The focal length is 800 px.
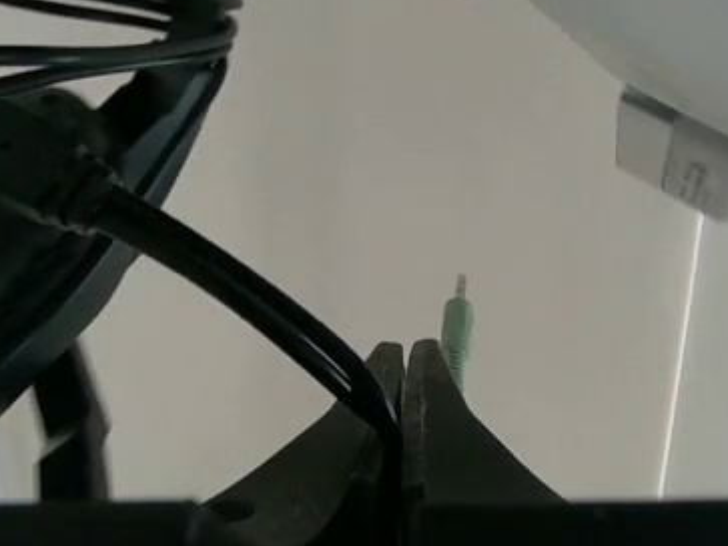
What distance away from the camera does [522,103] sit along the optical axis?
52.3 centimetres

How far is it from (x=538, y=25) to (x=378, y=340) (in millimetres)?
258

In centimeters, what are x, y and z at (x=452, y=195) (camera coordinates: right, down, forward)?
(6.3, -5.5, 55.6)

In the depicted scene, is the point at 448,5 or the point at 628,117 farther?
the point at 448,5

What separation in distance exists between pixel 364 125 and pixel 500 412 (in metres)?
0.24

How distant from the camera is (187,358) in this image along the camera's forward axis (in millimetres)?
648

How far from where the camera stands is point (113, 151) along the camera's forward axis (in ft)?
0.63

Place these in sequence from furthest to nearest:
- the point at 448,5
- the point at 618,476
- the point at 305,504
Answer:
the point at 618,476
the point at 448,5
the point at 305,504

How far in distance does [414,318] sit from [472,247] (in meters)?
0.07

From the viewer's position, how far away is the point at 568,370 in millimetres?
589

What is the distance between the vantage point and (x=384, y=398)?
10.7 centimetres

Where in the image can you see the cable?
[213, 271]

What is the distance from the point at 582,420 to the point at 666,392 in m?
0.07

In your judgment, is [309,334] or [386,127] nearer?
[309,334]

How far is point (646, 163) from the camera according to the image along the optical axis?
5.04 inches

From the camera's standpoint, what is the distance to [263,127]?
0.56 m

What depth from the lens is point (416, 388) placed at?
0.368 ft

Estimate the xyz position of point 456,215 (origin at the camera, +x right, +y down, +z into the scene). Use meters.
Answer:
(0.066, -0.041, 0.561)

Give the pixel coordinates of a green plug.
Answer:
[458,326]
